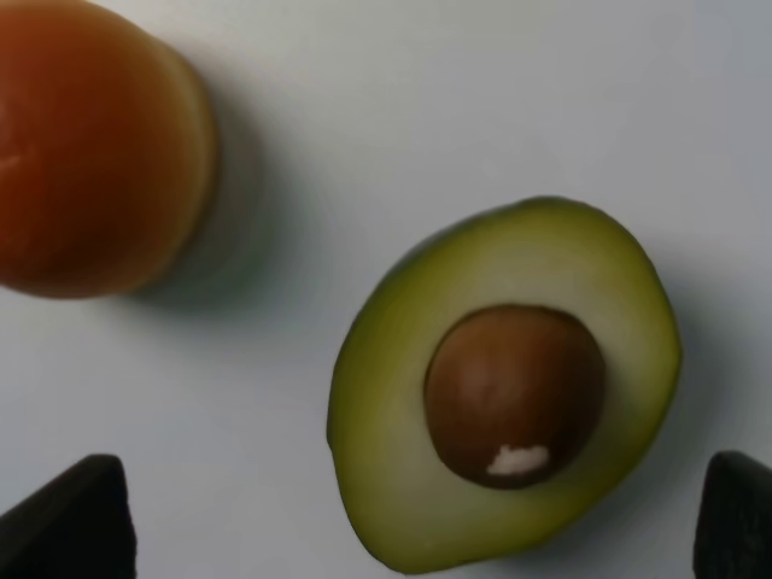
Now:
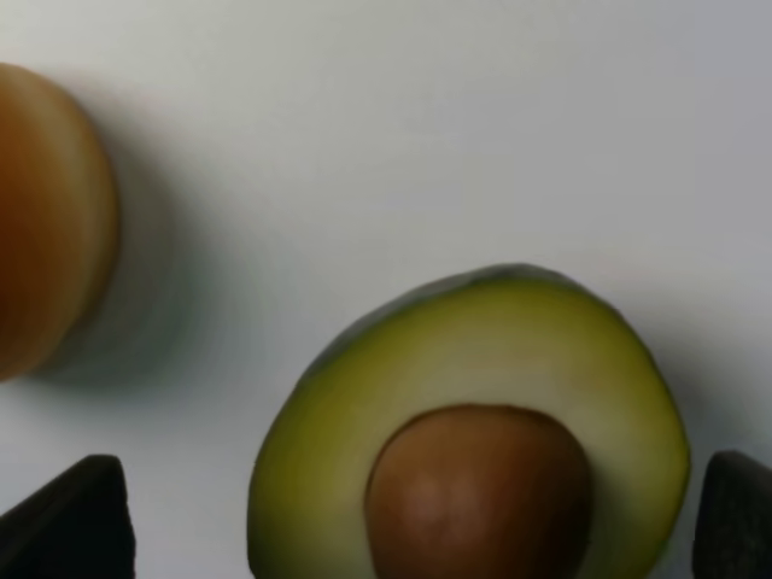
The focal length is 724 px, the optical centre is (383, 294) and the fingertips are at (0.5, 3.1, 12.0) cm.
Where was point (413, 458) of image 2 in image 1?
[469, 344]
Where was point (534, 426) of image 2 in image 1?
[562, 323]
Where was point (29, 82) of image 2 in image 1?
[160, 46]
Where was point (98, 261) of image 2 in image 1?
[204, 196]
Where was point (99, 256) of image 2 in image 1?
[205, 192]
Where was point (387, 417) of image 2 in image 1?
[446, 314]
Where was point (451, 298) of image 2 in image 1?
[505, 217]
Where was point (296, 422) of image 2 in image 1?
[372, 313]
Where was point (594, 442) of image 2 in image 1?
[607, 339]
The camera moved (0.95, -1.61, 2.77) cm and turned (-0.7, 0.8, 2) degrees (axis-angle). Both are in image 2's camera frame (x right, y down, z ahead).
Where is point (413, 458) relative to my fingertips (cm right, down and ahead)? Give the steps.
In image 1: (469, 344)
Lens distortion: small
Without the rotation = (469, 344) rotated by (0.7, -0.8, -2) degrees = (460, 332)
Disparity in y = 332 - 458 = -126 px
Pixels from centre = 332 - 294 = 38 px
Depth = (focal length · move down - pixels from centre · move ahead) / disparity = (724 · (-1.61) - 38 · 2.77) / (-126) = (-1165.64 - 105.26) / (-126) = -1270.9 / (-126) = 10.1 cm
Right of the camera = (x - centre x) · depth / focal length = (413 - 383) · 10.1 / 724 = 0.4 cm
Down from the camera = (y - centre y) · depth / focal length = (458 - 294) · 10.1 / 724 = 2.3 cm
Offset = (right, down, depth) - fingertips = (0.4, 2.3, 10.1) - (0.5, 3.1, 12.0) = (-0.1, -0.8, -1.9) cm
Would closing now pinch that exact spot? maybe
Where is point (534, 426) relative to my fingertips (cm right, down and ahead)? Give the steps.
In image 1: (562, 323)
Lens distortion: small
Without the rotation = (562, 323) rotated by (0.7, -0.8, -2) degrees = (552, 308)
Disparity in y = 308 - 426 = -118 px
Pixels from centre = 308 - 294 = 14 px
Depth = (focal length · move down - pixels from centre · move ahead) / disparity = (724 · (-1.61) - 14 · 2.77) / (-118) = (-1165.64 - 38.78) / (-118) = -1204.42 / (-118) = 10.2 cm
Right of the camera = (x - centre x) · depth / focal length = (534 - 383) · 10.2 / 724 = 2.1 cm
Down from the camera = (y - centre y) · depth / focal length = (426 - 294) · 10.2 / 724 = 1.9 cm
Offset = (right, down, depth) - fingertips = (2.1, 1.9, 10.2) - (0.5, 3.1, 12.0) = (1.6, -1.2, -1.8) cm
Would closing now pinch that exact spot? maybe
